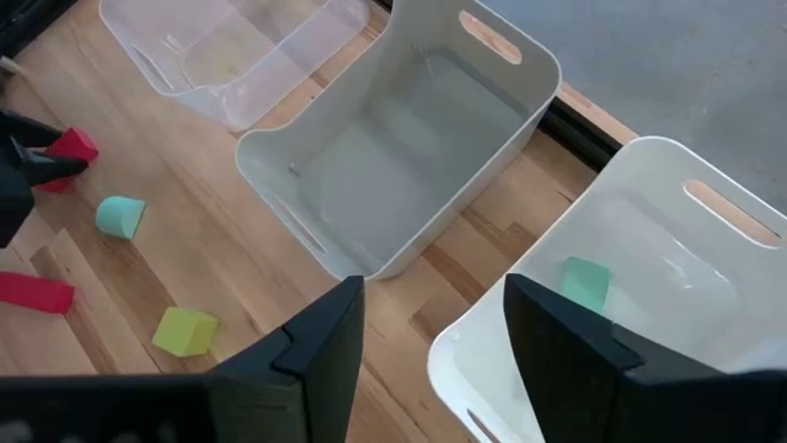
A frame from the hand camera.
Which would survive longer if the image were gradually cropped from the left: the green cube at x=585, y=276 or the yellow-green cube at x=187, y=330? the green cube
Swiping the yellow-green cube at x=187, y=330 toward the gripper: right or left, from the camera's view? right
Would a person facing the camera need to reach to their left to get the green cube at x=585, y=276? yes
